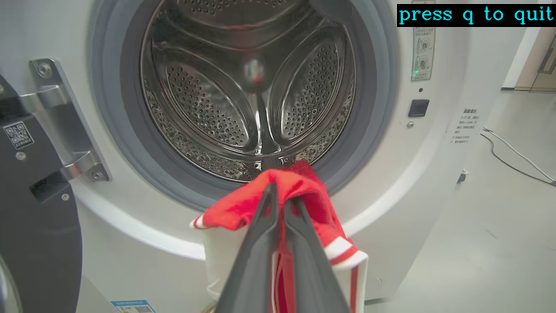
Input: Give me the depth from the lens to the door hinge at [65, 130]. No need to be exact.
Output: 8 inches.
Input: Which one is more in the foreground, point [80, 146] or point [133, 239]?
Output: Point [80, 146].
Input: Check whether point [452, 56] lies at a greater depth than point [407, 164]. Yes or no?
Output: No.
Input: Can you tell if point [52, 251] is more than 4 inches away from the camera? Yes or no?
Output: Yes.
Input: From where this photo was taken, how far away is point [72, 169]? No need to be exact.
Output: 8 inches.
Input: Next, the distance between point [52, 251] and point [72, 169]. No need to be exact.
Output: 3 inches.
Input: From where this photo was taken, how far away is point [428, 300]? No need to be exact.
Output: 17 inches.
